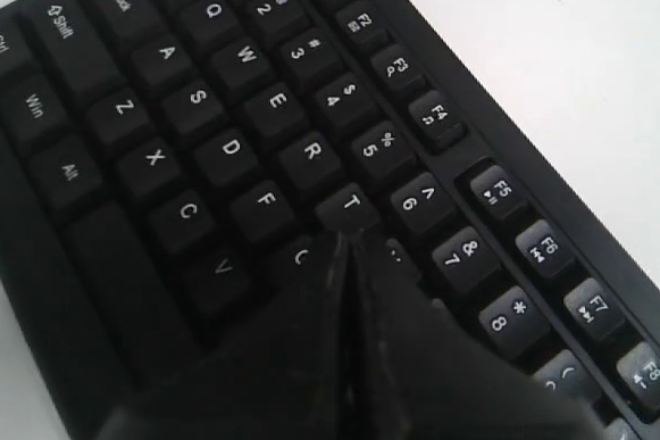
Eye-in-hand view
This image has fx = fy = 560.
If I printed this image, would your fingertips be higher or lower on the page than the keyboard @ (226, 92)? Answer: lower
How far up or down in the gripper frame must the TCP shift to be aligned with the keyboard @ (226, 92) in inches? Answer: 1.2 inches up
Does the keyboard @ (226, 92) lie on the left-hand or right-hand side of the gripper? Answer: left
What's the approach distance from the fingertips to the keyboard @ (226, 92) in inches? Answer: 2.4 inches
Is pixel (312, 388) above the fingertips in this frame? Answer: no
